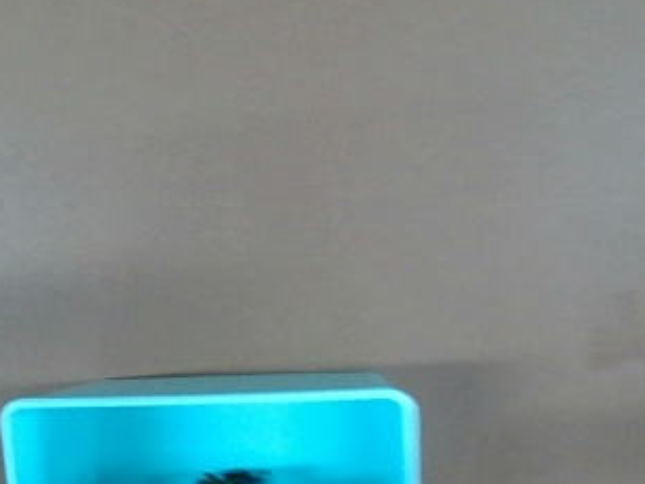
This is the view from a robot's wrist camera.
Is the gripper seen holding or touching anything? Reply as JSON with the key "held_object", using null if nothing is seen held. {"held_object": null}
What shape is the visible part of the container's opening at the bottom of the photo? It looks rectangular with rounded corners.
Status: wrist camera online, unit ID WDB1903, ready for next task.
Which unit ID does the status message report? The status message reports unit ID WDB1903.
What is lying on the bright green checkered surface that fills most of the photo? The surface isn't green or checkered; it's a plain greyish-brown, and an open container sits on it.
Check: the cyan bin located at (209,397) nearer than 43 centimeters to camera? Yes
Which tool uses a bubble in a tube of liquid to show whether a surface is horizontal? A spirit level uses a bubble in liquid to show whether a surface is horizontal.
